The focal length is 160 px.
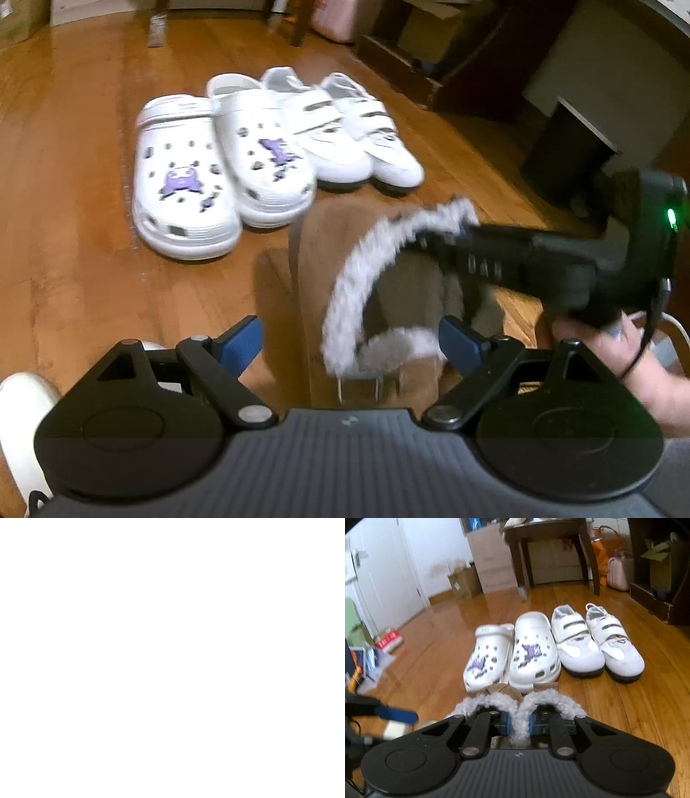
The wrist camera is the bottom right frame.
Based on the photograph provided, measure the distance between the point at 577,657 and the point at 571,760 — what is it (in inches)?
11.67

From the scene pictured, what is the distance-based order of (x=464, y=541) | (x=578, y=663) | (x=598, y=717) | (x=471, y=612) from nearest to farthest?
(x=598, y=717), (x=578, y=663), (x=471, y=612), (x=464, y=541)

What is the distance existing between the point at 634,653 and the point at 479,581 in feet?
4.50

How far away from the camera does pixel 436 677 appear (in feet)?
1.50

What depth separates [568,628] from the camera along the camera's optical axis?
0.36m

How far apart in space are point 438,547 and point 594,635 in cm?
185.6

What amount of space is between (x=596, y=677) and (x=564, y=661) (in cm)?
8.3

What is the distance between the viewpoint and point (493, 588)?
1.26m

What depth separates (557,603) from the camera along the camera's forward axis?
28.85 inches

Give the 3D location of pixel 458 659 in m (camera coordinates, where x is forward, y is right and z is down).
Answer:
(0.514, -0.200, -0.025)

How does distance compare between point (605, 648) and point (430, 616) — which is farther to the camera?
point (430, 616)

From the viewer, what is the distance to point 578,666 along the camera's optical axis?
1.040ft

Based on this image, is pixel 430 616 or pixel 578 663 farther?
pixel 430 616

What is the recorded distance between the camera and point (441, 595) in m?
1.61

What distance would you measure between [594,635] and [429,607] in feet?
6.20

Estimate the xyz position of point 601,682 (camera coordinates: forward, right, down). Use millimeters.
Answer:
(311, 178, 35)

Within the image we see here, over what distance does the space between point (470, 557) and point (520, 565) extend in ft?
3.05

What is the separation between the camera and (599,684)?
12.21 inches

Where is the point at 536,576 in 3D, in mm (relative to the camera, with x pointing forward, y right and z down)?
(1082, 143, -685)

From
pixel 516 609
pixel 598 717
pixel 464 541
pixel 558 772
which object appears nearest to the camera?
pixel 558 772

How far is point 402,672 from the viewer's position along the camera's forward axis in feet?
1.79

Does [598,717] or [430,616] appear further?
[430,616]

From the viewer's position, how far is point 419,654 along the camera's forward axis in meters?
0.64
